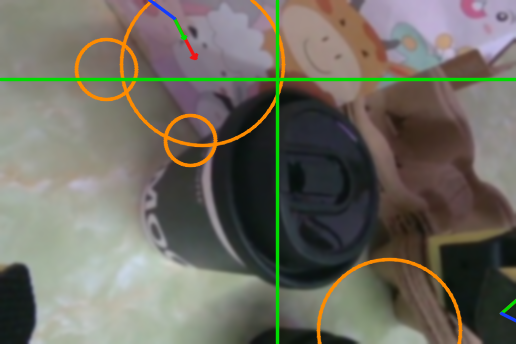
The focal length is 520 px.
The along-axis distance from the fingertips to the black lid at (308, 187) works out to 0.100 m.
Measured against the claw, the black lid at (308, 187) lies right.
